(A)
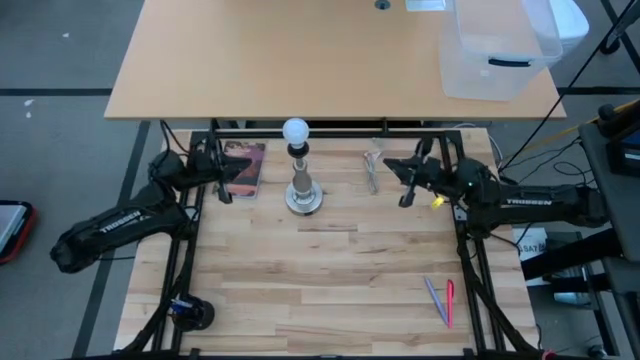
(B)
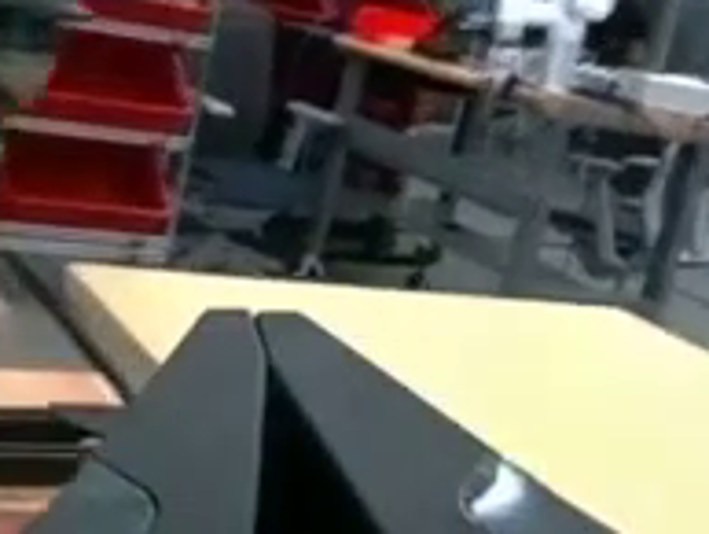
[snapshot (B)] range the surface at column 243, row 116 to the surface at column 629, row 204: 126.3 centimetres
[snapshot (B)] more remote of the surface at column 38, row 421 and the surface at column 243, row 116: the surface at column 243, row 116
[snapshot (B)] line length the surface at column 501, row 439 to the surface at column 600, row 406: 18.6 centimetres
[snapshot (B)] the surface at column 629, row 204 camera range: 396.6 centimetres
